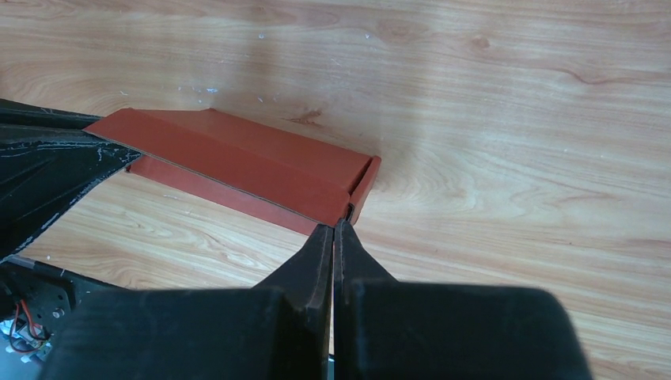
Q: Camera distance of the surface at x=119, y=252?
A: 4 inches B: 7 inches C: 13 inches
A: C
Q: From the camera's point of view, is the surface at x=415, y=278 more than 13 inches away?
A: Yes B: No
A: B
Q: What depth does the camera see the surface at x=540, y=101 at?
A: 4 inches B: 7 inches
A: B
Q: Is the surface at x=29, y=203 in excess of 4 inches from the lens?
A: Yes B: No
A: A
Q: Is it more than 13 inches from the camera to the surface at x=565, y=24?
A: No B: Yes
A: A
Q: Given the surface at x=618, y=222 and the surface at x=593, y=351, return the one farther from the camera.
A: the surface at x=593, y=351 B: the surface at x=618, y=222
A: A
Q: Let me check the distance from the surface at x=415, y=278 to the surface at x=29, y=203.
A: 9 inches B: 2 inches C: 4 inches D: 19 inches
A: A
